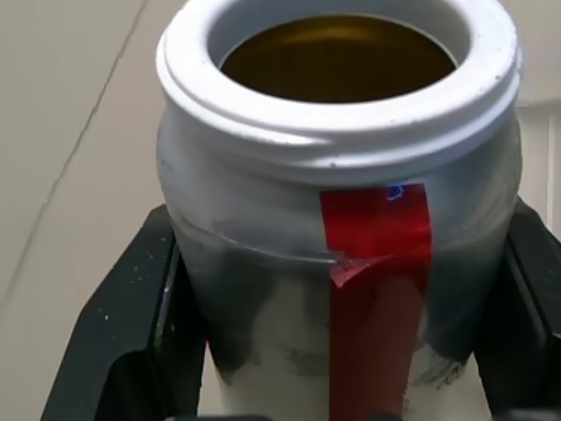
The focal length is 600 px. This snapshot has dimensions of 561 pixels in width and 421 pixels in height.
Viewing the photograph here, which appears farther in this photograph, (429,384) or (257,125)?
(429,384)

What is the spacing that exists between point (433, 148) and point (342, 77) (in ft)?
0.12

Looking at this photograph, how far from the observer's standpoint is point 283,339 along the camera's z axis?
0.276 feet

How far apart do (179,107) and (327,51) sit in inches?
1.35

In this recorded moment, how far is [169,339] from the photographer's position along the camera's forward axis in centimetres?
8.4

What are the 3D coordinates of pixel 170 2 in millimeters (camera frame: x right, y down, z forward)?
(-78, -149, 417)

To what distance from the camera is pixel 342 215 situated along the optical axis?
0.07 m

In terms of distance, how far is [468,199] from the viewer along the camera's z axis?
7.3cm

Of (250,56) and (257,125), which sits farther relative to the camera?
(250,56)

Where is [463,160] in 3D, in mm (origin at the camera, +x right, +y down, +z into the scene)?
(22, -6, 70)

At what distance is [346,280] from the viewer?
0.07 m

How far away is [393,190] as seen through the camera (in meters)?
0.07

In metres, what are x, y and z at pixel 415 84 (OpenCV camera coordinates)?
(0.022, -0.020, 0.093)

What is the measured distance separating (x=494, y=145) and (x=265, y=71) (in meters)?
0.04

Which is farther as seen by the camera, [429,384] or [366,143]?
[429,384]

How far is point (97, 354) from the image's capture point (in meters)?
0.08

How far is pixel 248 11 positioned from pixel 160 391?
0.06 metres

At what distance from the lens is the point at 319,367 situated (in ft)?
0.28

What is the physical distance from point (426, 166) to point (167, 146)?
0.114 feet

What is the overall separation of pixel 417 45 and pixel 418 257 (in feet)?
0.12

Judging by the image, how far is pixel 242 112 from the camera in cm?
6.7
